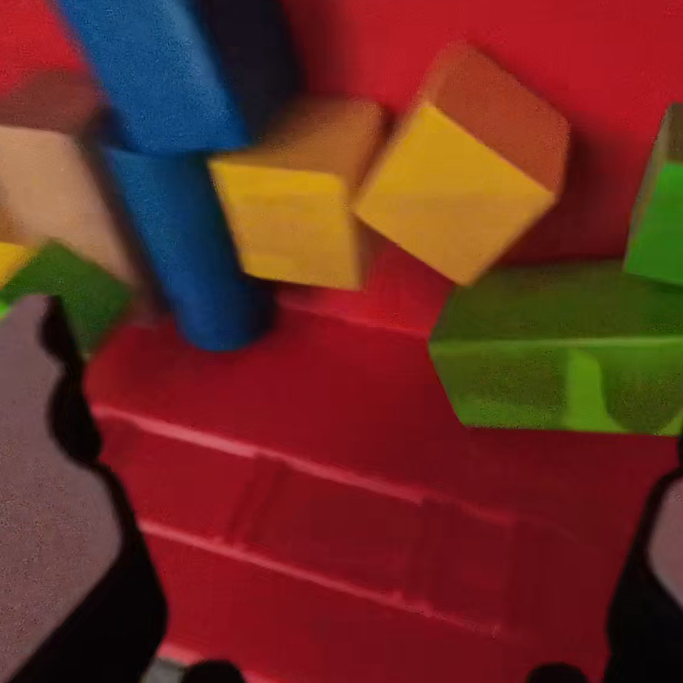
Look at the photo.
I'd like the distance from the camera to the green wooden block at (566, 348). It's 13.6 cm away.
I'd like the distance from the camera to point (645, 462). It's 16.8 cm away.
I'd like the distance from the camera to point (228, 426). It's 18.8 cm away.
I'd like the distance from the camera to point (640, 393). It's 13.7 cm away.
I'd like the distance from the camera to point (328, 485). It's 17.5 cm away.
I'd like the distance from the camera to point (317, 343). It's 20.0 cm away.
